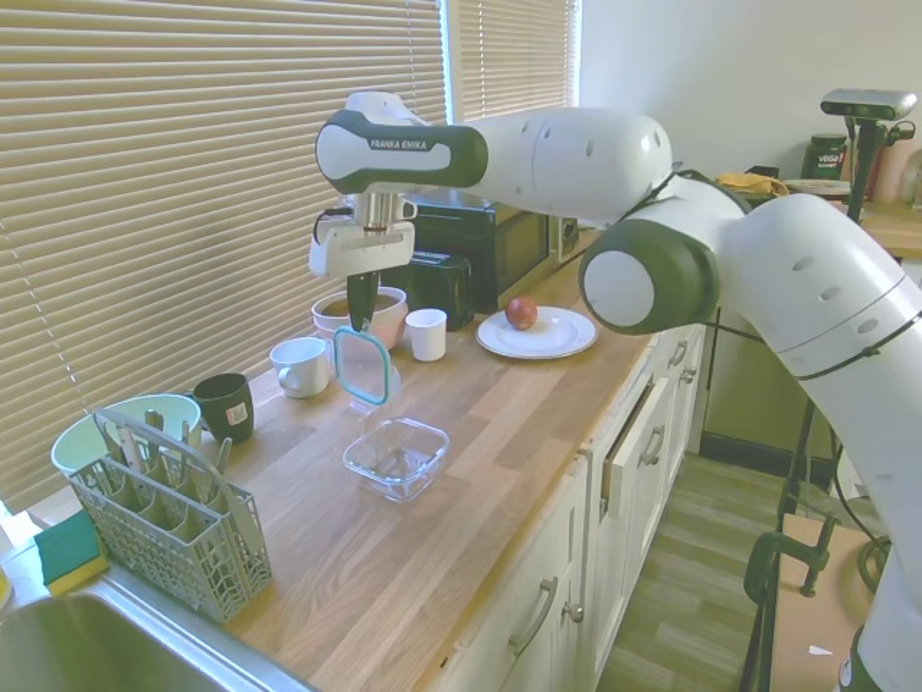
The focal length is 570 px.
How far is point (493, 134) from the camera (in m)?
0.574
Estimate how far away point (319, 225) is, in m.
0.780
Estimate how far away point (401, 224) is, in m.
0.883
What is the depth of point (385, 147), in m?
0.630
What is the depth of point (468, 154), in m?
0.575
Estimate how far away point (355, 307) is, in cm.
89.9
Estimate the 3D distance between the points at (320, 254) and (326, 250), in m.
0.012
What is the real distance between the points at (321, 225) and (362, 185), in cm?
13.4
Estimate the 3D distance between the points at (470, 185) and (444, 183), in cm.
2.9
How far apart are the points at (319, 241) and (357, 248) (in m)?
0.065
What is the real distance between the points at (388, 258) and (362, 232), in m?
0.076
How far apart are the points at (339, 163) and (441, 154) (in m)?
0.147
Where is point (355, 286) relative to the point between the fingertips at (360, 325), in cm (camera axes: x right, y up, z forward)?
-0.1, 5.9, -4.2
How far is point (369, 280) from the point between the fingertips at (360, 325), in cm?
7.8
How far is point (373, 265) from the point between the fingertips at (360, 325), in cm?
10.4
